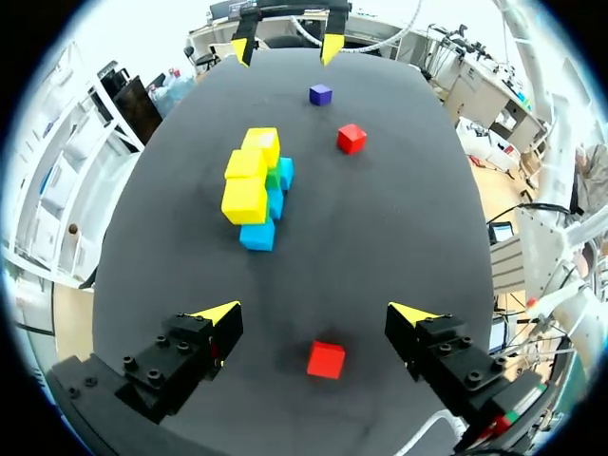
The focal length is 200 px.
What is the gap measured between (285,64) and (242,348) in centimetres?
63.7

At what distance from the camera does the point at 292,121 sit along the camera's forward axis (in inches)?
12.09

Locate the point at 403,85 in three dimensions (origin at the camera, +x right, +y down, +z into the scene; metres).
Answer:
(0.240, -0.393, 0.385)

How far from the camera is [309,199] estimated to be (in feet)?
0.83

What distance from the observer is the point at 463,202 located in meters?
0.26

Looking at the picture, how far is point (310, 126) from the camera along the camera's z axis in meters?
0.30

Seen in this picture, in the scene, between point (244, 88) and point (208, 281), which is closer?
point (208, 281)

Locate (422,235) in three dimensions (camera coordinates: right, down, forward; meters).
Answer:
(0.146, 0.004, 0.240)

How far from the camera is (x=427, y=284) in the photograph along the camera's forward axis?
0.713 ft

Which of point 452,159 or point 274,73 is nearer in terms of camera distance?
point 452,159

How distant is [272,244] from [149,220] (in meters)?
0.21

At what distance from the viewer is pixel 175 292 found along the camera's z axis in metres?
0.20

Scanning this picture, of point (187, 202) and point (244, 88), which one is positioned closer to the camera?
point (187, 202)

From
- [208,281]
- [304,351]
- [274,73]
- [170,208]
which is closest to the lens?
[304,351]

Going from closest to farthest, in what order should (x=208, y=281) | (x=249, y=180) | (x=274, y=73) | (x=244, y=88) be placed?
(x=249, y=180), (x=208, y=281), (x=244, y=88), (x=274, y=73)

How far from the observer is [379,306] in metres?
0.21

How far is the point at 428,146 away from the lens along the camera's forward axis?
0.30 meters

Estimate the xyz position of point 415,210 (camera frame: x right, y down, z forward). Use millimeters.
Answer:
(143, -31, 253)

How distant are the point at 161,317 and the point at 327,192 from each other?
0.28 m

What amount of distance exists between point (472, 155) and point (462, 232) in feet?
6.02

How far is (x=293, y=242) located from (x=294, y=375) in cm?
15.6

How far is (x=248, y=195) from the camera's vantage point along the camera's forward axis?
153 millimetres

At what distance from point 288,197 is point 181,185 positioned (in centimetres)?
17.6
